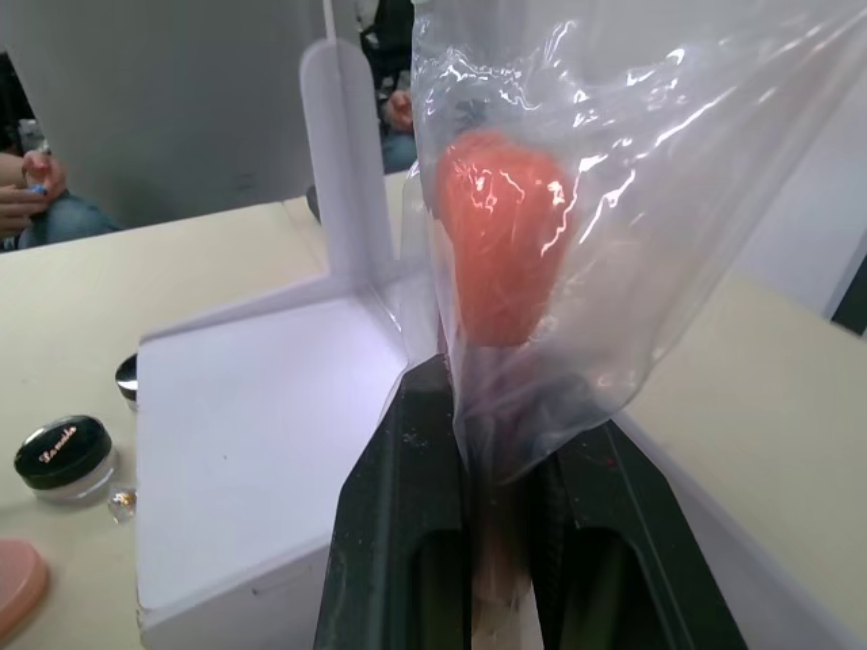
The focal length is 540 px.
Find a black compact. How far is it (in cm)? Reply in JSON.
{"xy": [64, 451], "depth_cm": 33.2}
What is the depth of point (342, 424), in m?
0.224
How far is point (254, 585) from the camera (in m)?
0.170
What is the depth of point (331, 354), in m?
0.263
